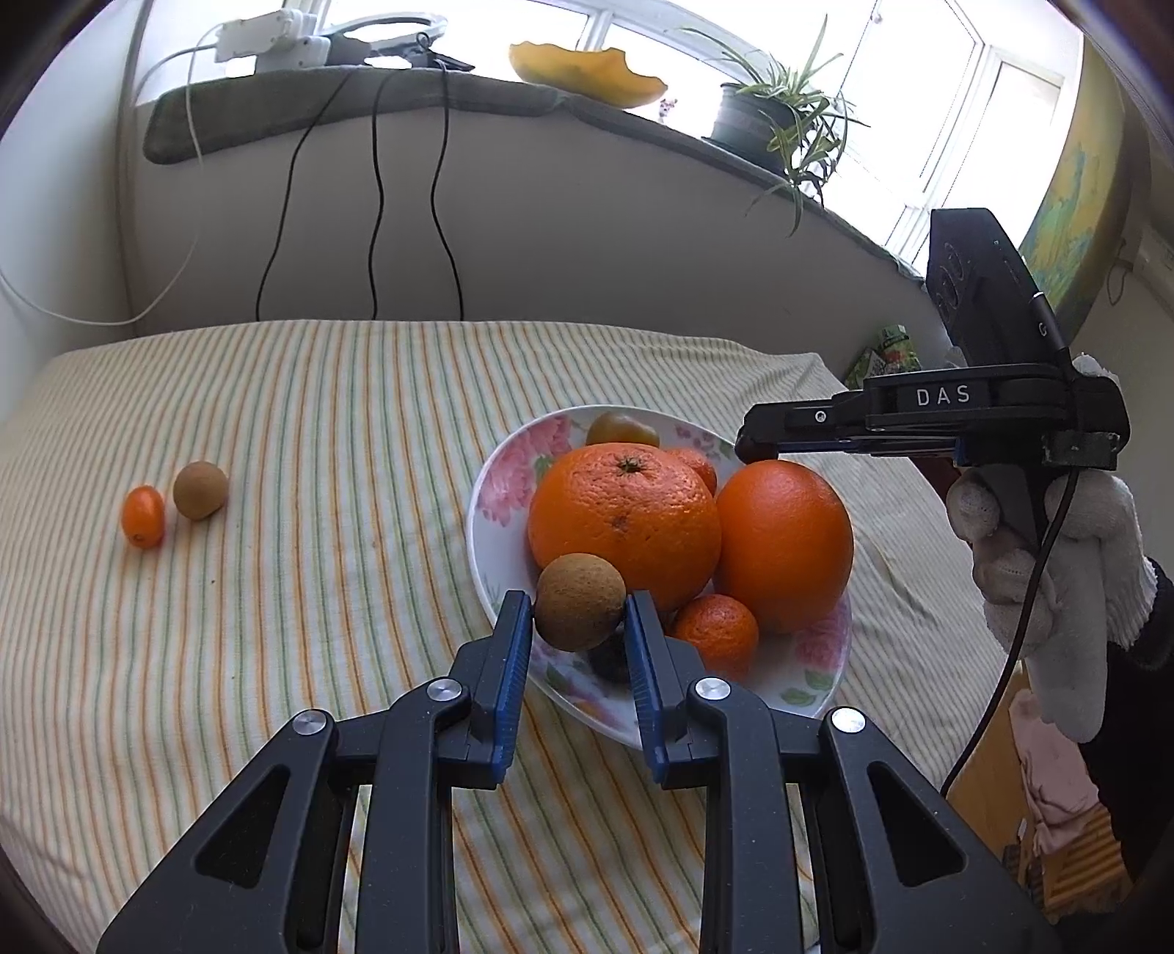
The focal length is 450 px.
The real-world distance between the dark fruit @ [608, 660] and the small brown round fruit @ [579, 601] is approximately four centimetres.
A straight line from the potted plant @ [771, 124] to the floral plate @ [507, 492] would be forty-nine centimetres long.
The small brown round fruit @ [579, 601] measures two centimetres across.
